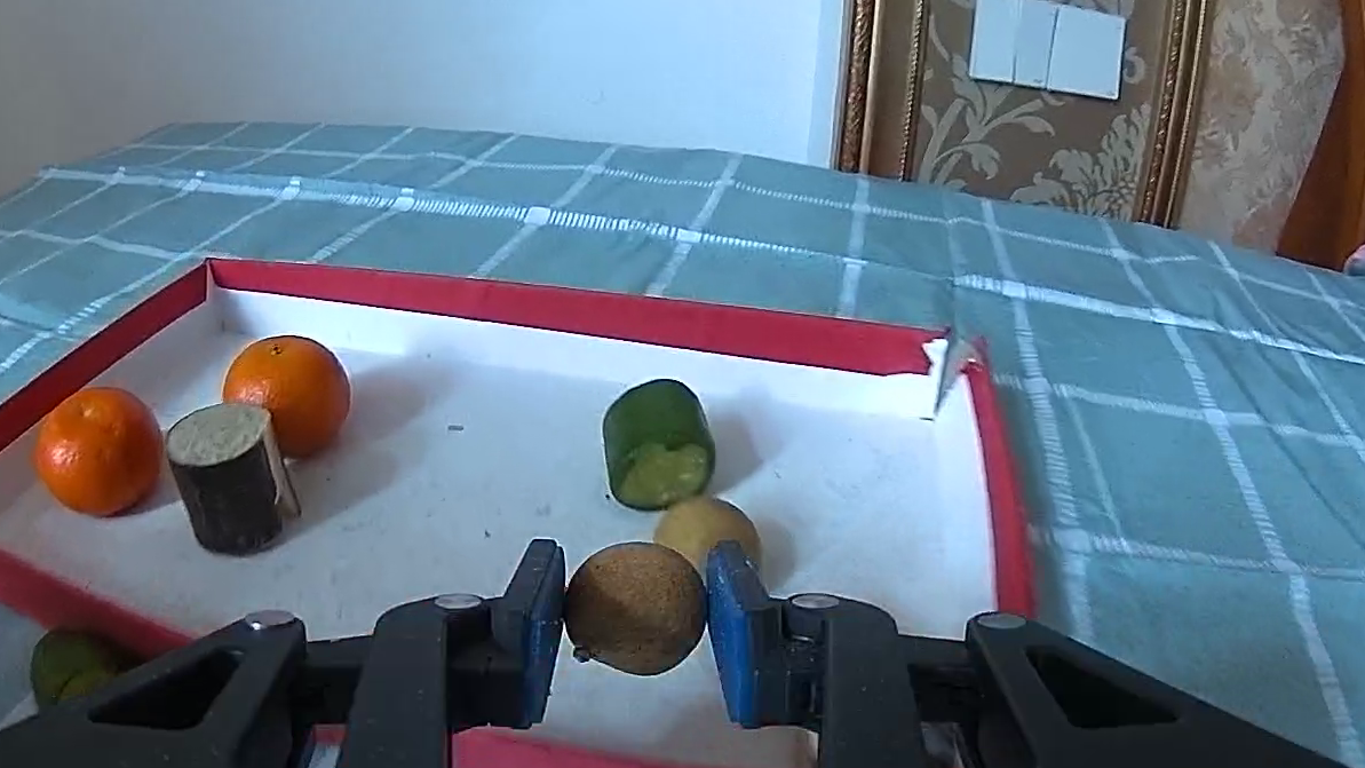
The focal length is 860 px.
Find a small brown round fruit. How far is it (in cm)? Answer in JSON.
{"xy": [632, 599], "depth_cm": 12.1}
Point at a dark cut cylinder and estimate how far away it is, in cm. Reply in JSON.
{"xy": [225, 460], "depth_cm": 21.9}
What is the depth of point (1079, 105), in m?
0.772
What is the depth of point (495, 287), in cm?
32.9
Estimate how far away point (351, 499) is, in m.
0.261
